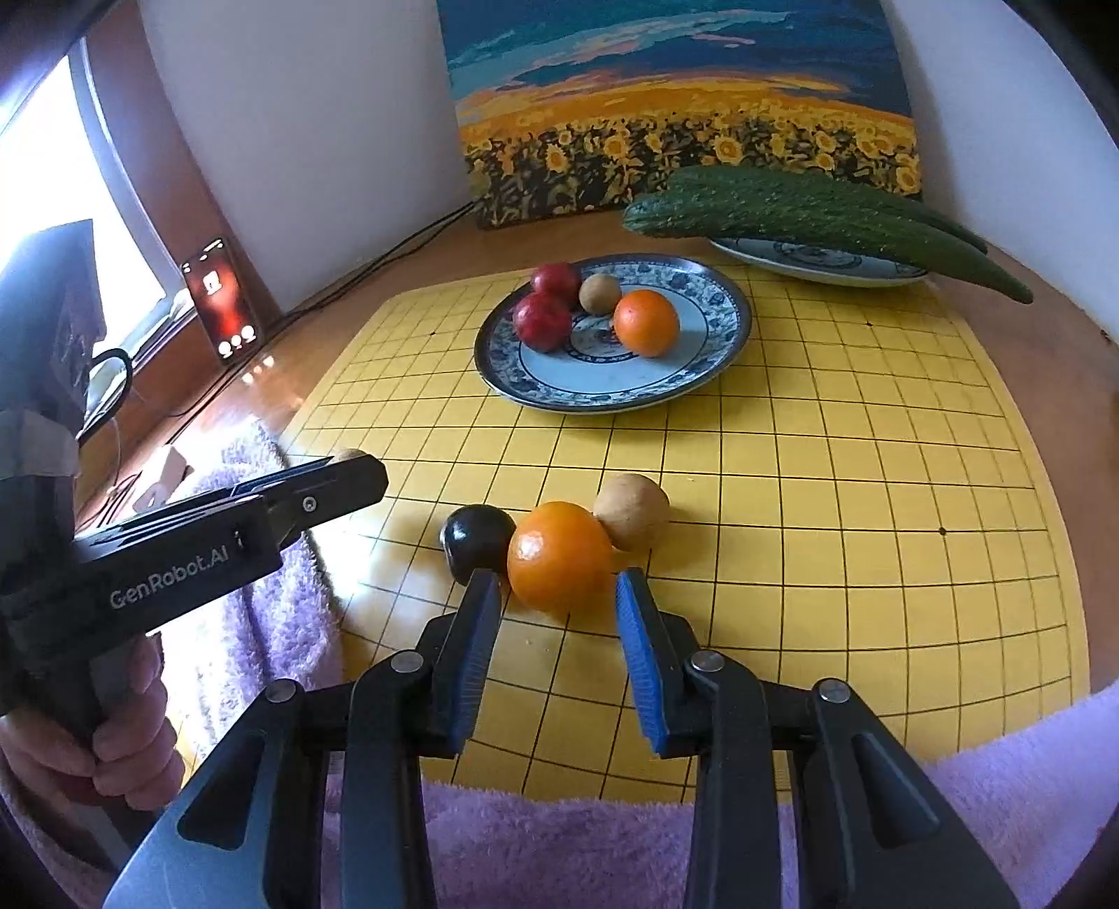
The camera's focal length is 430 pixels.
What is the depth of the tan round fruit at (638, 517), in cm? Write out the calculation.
True size ≈ 2.5 cm
Endpoints: (600, 491), (661, 532)
Size in the image = √((661 − 600)² + (532 − 491)²) = 73 px
Depth = focal length × true size / size in the image = 430 × 2.5 / 73 = 14.7 cm
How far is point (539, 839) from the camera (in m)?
0.080
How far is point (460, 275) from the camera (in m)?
0.352
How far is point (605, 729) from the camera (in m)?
0.113
